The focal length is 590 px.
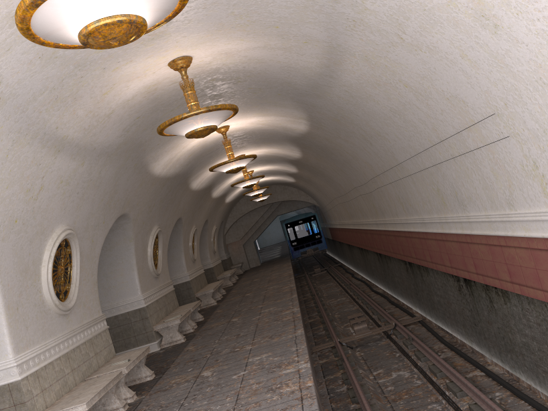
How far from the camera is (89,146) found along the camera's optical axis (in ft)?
25.6

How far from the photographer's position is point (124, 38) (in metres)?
3.43

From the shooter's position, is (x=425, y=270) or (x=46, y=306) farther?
(x=425, y=270)

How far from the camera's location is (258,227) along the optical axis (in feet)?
107

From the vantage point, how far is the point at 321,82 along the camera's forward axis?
8.23m

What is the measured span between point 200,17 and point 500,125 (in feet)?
9.96

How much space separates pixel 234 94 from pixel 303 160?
8.48 metres

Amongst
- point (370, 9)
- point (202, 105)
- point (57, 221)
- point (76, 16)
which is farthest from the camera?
point (202, 105)

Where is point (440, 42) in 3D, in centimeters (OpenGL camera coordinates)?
(140, 137, -506)

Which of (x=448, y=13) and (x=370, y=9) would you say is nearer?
(x=448, y=13)

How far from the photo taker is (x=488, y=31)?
4365 mm

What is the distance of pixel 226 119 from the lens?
7.20 metres

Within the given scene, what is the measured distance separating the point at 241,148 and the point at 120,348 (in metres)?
5.98

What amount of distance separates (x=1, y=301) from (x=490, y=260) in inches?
224

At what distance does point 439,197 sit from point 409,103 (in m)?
2.00

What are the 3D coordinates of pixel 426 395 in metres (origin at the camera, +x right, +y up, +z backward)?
(2.18, -2.71, -8.43)

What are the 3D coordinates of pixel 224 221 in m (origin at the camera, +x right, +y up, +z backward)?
(-2.49, -0.80, -30.00)

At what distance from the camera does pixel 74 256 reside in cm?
867

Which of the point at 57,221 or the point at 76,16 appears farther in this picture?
the point at 57,221

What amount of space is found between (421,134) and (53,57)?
4.45 metres

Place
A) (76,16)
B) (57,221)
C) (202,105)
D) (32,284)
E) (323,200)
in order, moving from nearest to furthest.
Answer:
(76,16) → (32,284) → (57,221) → (202,105) → (323,200)

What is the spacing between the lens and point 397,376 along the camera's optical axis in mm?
9681

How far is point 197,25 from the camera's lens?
6148 millimetres
